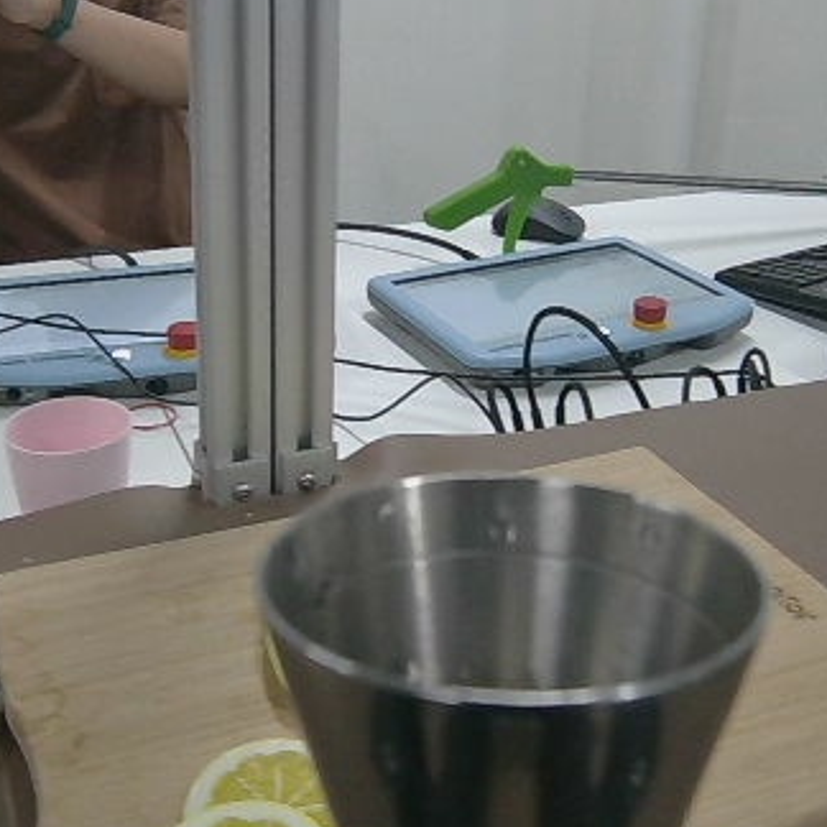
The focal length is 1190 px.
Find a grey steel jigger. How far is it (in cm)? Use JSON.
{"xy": [501, 797], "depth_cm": 14.7}
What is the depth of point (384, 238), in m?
1.308
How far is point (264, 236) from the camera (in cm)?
53.6
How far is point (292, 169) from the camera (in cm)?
53.1
